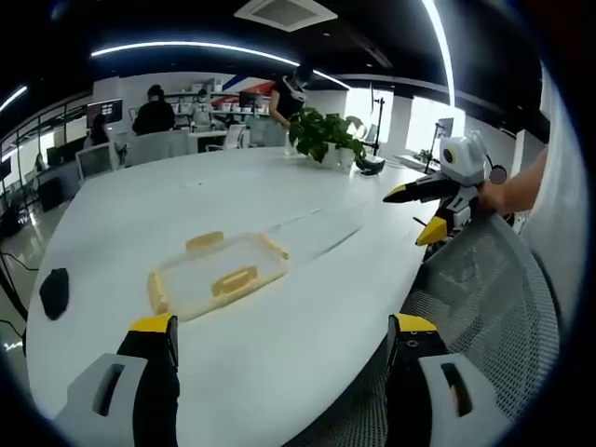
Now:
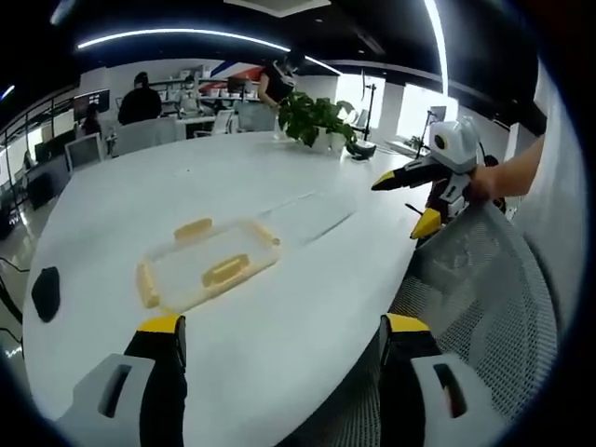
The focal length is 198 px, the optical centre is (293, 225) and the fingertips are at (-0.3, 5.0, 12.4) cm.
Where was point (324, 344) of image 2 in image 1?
[330, 353]
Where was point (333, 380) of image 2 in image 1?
[338, 388]
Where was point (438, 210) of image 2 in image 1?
[444, 219]
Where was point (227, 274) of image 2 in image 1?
[236, 285]
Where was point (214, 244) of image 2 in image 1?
[224, 256]
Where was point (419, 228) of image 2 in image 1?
[425, 235]
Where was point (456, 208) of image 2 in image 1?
[462, 217]
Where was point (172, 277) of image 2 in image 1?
[183, 286]
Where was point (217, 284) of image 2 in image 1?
[226, 294]
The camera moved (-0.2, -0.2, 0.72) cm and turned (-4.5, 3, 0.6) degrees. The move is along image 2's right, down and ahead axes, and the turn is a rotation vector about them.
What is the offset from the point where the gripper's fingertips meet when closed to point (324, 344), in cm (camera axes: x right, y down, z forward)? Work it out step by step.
In image 1: (330, 353)
Lens distortion: too large to triangulate
Depth by eye: about 17.2 cm
Right of the camera: about 3.2 cm
Down from the camera: about 12.0 cm
Offset = (right, down, depth) - fingertips = (3.2, 12.0, 17.2) - (-0.3, 5.0, 12.4) = (3.5, 7.0, 4.8) cm
Would closing now pinch that exact spot? no
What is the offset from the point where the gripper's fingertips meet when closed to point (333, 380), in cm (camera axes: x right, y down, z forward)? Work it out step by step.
In image 1: (338, 388)
Lens distortion: too large to triangulate
Depth by eye: about 13.8 cm
Right of the camera: about 3.8 cm
Down from the camera: about 14.3 cm
Offset = (right, down, depth) - fingertips = (3.8, 14.3, 13.8) - (-0.3, 5.0, 12.4) = (4.1, 9.3, 1.4) cm
Would closing now pinch that exact spot? no
